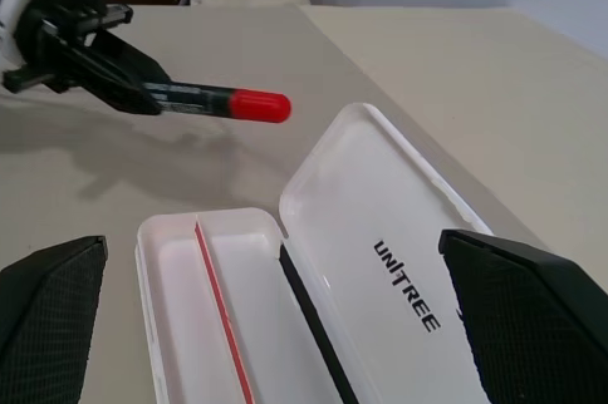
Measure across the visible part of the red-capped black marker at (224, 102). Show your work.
Real span ≈ 8.0 cm
Opposite edges: (152, 96), (290, 109)
Span in pixels = √((290 − 152)² + (109 − 96)²) = 139 px
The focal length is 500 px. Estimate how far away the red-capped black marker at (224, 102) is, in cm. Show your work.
Depth = focal length × real span ÷ span in pixels = 500 × 8.0 ÷ 139 = 28.8 cm
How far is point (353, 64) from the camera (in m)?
0.59
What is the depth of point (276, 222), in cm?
35.0
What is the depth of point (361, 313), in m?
0.25
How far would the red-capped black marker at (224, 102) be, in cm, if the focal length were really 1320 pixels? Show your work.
Depth = focal length × real span ÷ span in pixels = 1320 × 8.0 ÷ 139 = 76.0 cm
